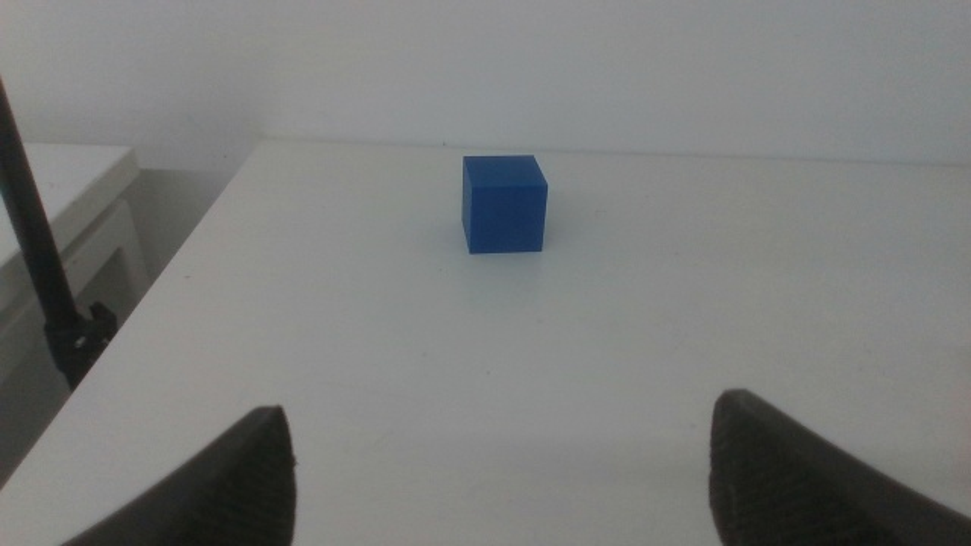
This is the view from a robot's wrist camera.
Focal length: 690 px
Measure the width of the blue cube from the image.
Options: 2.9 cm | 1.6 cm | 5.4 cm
5.4 cm
